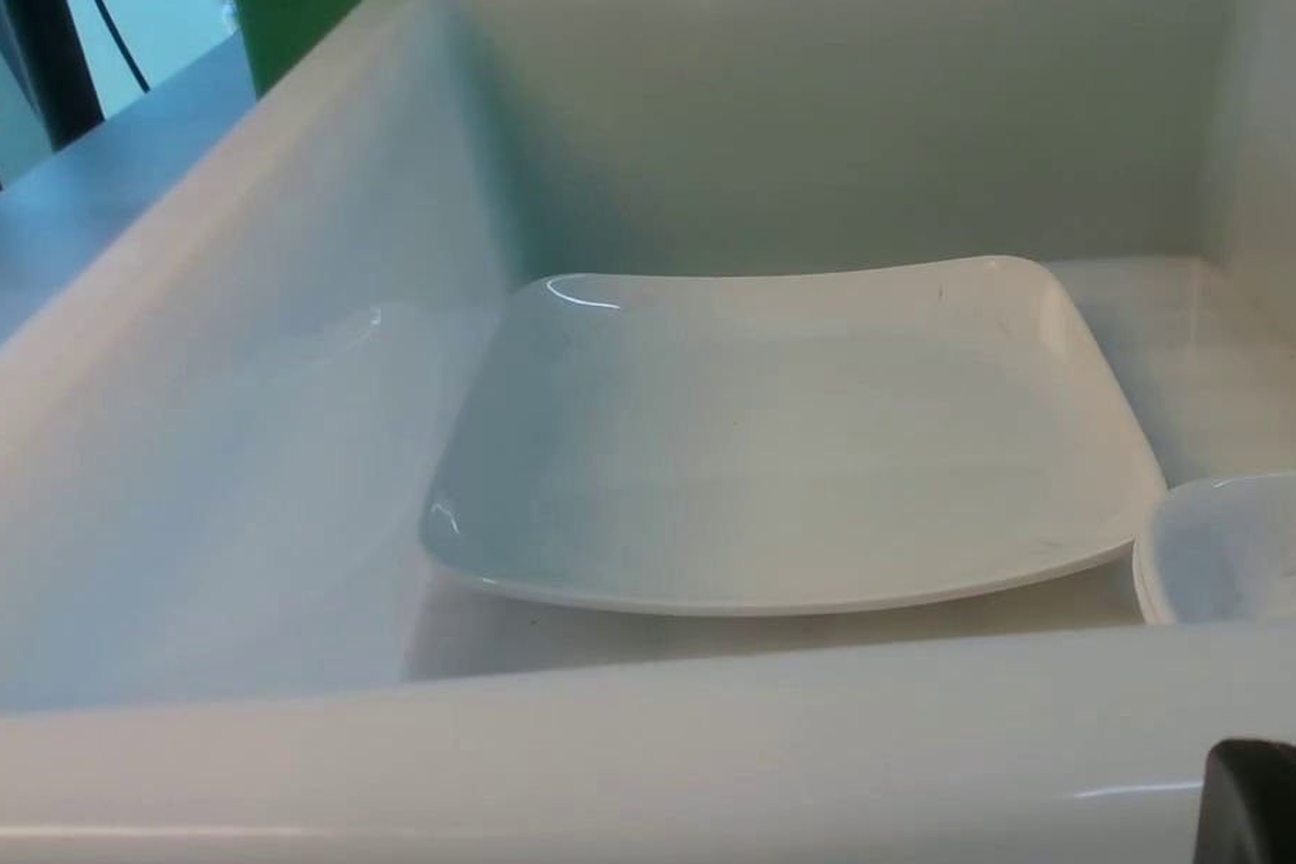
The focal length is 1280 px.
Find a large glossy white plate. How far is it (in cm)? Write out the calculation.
Position in the image: (783, 444)
Edges: (444, 454), (1137, 425)
Apparent size = √((1137 − 444)² + (454 − 425)²) = 694 px
Real size ≈ 24.0 cm
Depth = focal length × real size ÷ apparent size = 1280 × 24.0 ÷ 694 = 44.3 cm
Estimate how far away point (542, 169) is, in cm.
58.2
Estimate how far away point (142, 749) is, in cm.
14.3
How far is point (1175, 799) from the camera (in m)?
0.132
